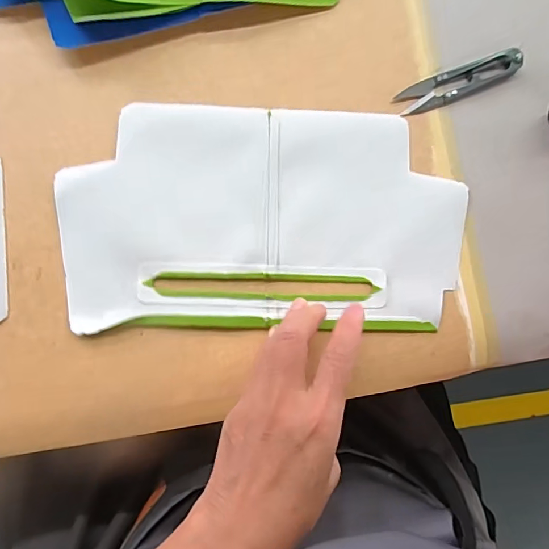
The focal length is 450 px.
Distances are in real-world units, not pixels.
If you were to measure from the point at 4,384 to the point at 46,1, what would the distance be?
0.281 metres

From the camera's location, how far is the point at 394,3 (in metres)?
0.380

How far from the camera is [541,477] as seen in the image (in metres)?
0.683

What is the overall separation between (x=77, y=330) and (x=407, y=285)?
23.8 cm

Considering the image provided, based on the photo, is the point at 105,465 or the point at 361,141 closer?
the point at 361,141

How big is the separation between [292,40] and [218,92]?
7.0 cm

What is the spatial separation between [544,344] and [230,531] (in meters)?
0.264

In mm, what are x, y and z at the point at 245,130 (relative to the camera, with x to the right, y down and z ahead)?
(-22, -105, 349)

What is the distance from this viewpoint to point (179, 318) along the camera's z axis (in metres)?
0.321

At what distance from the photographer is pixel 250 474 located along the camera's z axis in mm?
242

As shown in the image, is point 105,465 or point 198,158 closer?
point 198,158

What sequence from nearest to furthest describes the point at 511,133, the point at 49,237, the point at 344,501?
the point at 344,501
the point at 49,237
the point at 511,133

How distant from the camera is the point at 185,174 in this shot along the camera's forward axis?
13.28 inches

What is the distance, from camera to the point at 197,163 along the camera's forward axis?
34.0 centimetres

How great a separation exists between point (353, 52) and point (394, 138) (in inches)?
2.89

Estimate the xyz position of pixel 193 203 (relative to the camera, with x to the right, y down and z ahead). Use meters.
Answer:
(-0.059, -0.050, 0.335)

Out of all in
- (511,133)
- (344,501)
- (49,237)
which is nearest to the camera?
(344,501)

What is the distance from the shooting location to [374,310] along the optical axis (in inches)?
13.05

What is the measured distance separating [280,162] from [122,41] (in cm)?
14.8

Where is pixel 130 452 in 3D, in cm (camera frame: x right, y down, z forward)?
(-13.5, 16.7, 40.7)

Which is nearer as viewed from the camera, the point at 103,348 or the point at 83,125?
the point at 103,348

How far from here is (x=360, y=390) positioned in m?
0.325

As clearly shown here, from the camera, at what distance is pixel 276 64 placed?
363 mm
